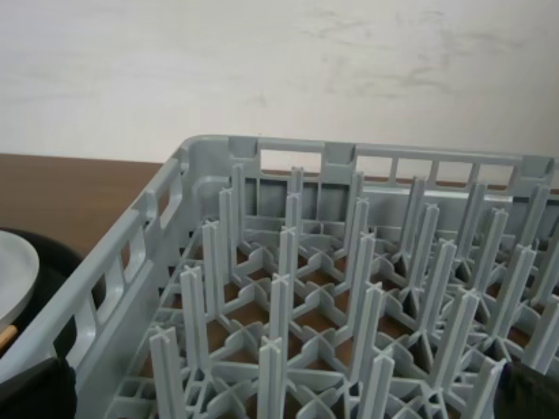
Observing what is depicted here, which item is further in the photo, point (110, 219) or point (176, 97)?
point (176, 97)

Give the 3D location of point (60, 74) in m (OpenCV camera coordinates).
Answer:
(-0.294, -0.182, 0.596)

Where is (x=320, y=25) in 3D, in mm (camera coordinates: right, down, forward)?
(50, -225, 544)

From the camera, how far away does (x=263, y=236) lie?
1.452ft

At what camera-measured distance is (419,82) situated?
566mm

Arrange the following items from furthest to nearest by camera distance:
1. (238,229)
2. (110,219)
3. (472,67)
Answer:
1. (472,67)
2. (110,219)
3. (238,229)

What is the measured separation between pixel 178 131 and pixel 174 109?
1.21 inches

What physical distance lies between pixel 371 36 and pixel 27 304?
0.469 metres

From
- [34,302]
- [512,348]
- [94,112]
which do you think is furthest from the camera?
[94,112]

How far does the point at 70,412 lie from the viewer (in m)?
0.092

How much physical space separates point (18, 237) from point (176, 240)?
151 mm

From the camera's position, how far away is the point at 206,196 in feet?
1.490

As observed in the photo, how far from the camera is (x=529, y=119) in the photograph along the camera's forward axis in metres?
0.577

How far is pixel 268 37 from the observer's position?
1.818 ft

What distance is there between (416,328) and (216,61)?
41.4 cm

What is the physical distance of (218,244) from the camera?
346 millimetres

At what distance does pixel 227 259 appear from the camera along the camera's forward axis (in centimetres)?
39.4

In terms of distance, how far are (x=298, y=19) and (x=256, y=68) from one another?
0.079 m

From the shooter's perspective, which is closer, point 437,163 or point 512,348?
point 512,348

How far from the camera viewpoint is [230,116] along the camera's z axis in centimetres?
60.5

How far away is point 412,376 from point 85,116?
0.546 meters

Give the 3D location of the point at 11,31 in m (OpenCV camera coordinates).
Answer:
(-0.348, -0.230, 0.577)
